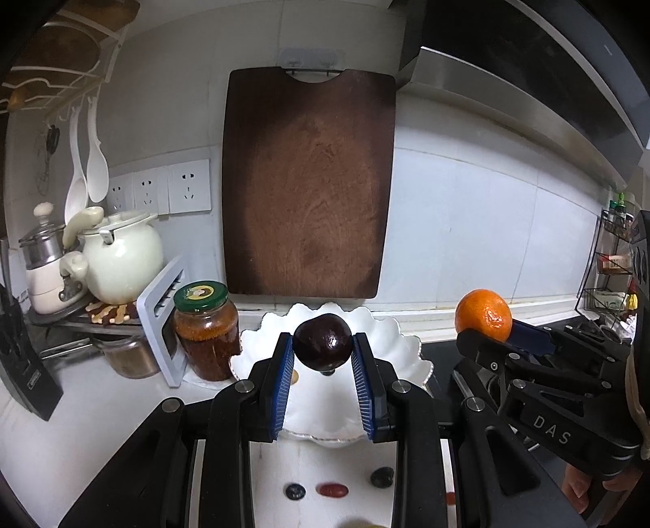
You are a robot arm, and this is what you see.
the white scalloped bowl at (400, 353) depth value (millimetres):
387
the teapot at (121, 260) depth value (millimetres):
273
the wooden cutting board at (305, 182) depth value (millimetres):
363
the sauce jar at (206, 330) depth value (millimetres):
311
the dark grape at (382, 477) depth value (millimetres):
208
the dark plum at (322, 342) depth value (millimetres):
111
